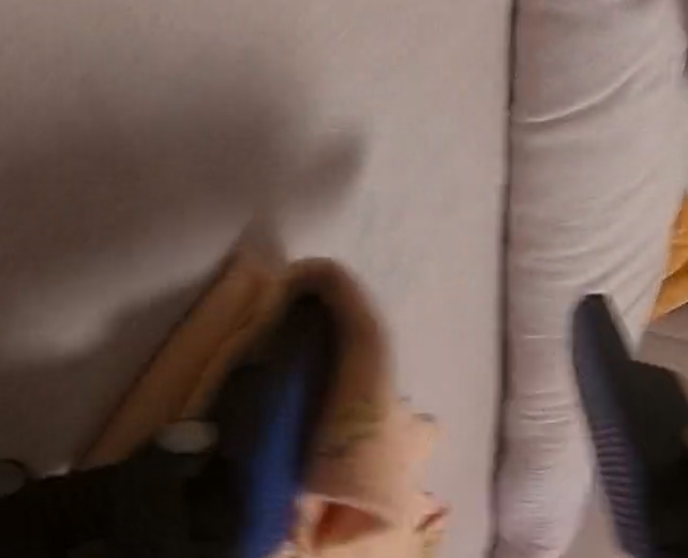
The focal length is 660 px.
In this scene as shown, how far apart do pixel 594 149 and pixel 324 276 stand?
194mm

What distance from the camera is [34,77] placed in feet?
0.237

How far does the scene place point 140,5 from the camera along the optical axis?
3.24 inches

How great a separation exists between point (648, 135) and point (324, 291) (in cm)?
21.3

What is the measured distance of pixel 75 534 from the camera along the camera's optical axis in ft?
0.247

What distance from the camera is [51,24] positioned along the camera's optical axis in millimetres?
70

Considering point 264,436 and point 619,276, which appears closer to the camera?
point 264,436

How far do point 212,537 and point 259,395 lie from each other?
23 millimetres

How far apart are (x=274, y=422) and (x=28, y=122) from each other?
5.0cm

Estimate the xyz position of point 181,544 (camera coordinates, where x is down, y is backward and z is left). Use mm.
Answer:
(30, -68, 19)

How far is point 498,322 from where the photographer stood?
0.382 meters

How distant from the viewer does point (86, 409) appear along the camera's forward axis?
0.101 m

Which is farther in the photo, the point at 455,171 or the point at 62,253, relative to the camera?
the point at 455,171

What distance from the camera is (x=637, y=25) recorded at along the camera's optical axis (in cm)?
22.6

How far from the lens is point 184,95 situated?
97 millimetres

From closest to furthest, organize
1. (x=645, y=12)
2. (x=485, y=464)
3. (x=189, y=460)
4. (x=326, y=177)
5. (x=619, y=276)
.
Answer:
1. (x=189, y=460)
2. (x=326, y=177)
3. (x=645, y=12)
4. (x=619, y=276)
5. (x=485, y=464)

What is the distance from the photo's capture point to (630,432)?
0.269ft

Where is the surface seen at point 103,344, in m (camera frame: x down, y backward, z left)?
(0.011, -0.100, 0.038)

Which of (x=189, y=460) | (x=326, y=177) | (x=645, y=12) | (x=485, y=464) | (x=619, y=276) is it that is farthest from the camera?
(x=485, y=464)

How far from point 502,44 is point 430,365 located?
0.443ft

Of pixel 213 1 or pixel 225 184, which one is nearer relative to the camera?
pixel 213 1

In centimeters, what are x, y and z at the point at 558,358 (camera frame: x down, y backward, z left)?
(5.1, -38.3, -12.7)

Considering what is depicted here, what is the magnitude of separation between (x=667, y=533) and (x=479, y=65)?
0.179 m
